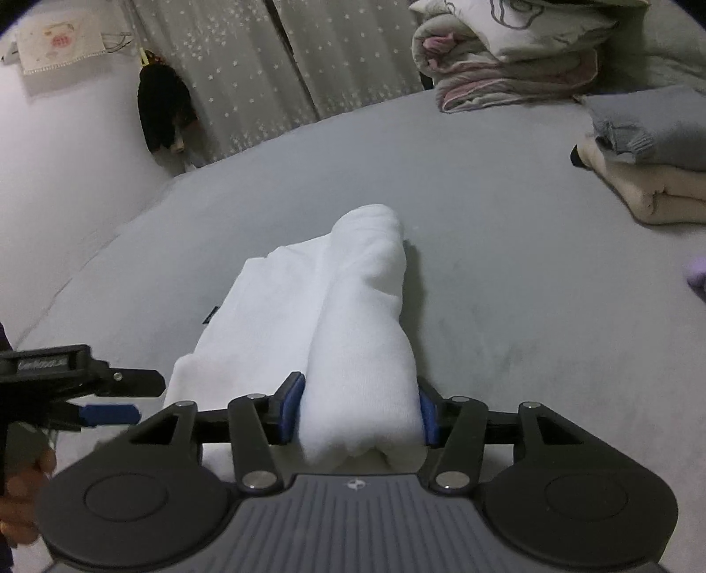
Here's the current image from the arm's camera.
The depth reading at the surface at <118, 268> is 67 centimetres.
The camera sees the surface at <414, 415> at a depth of 10 centimetres.
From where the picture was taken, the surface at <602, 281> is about 19 centimetres away.
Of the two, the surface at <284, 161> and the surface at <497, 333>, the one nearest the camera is the surface at <497, 333>.
